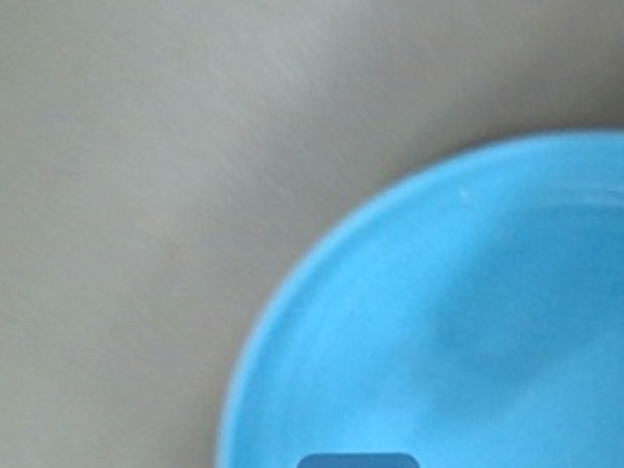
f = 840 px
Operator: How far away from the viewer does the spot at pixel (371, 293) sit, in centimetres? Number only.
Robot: 22.9
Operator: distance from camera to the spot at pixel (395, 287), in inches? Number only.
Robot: 9.0
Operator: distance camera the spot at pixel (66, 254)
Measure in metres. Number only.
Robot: 0.252
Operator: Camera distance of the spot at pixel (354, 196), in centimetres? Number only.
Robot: 23.6
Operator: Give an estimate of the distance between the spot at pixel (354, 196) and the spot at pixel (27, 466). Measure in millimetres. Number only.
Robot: 133
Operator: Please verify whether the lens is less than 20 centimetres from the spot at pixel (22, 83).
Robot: No.
